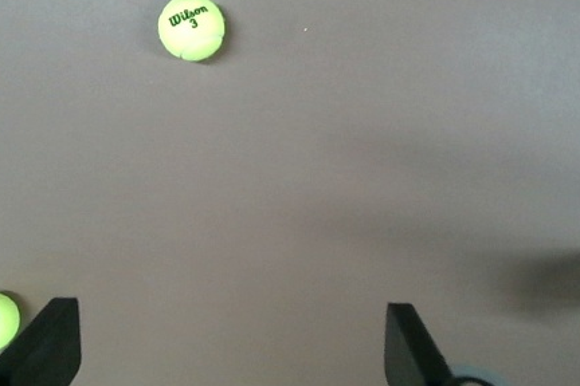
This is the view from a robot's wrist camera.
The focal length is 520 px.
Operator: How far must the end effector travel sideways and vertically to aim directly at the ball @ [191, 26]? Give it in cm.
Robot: 6.6 left; 14.1 up
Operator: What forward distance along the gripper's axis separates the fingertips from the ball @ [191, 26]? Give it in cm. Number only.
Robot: 37.4
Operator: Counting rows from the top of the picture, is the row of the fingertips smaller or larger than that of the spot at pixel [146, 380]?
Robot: smaller
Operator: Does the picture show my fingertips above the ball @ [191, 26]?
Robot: no
